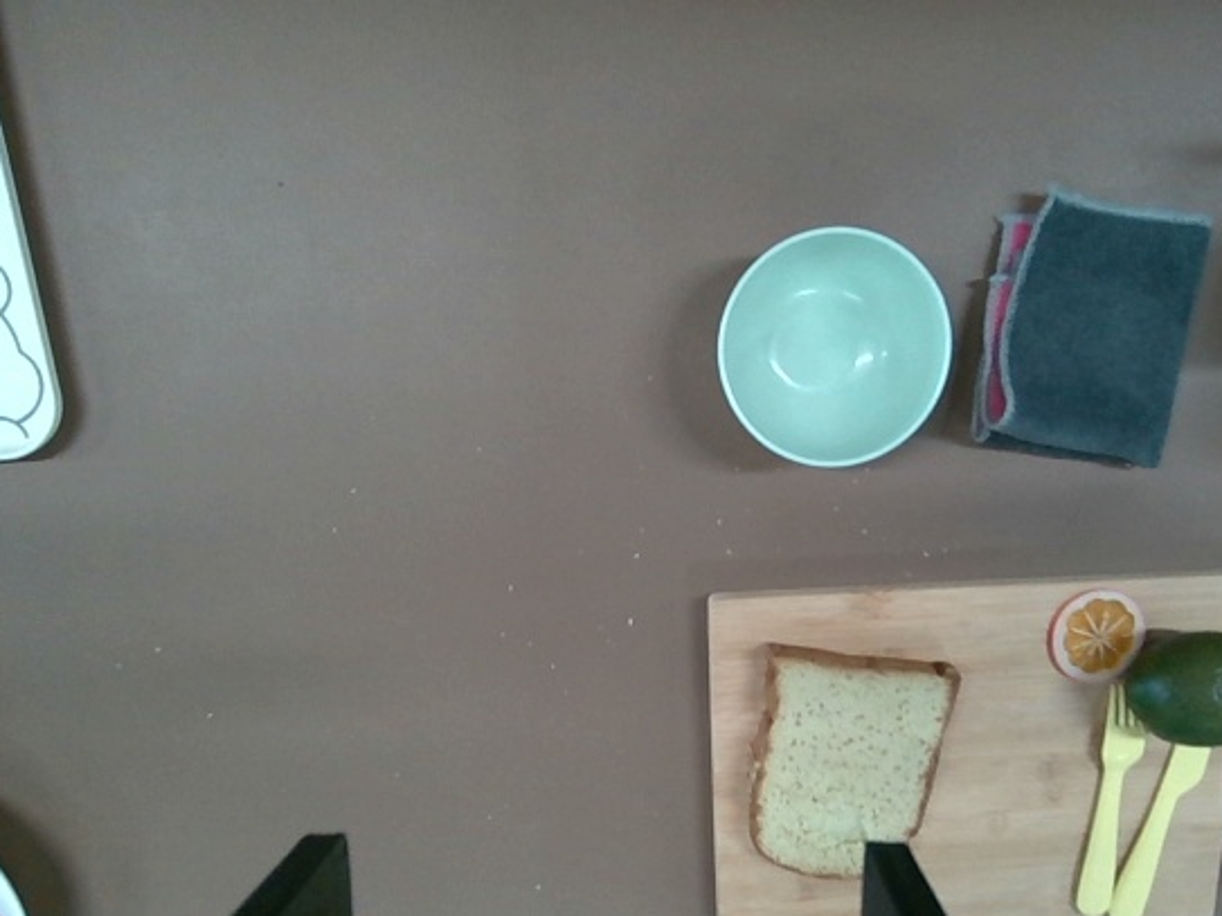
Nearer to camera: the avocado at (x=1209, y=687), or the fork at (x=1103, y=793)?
avocado
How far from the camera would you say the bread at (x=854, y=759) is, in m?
0.52
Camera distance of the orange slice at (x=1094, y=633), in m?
0.52
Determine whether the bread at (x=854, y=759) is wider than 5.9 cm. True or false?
True
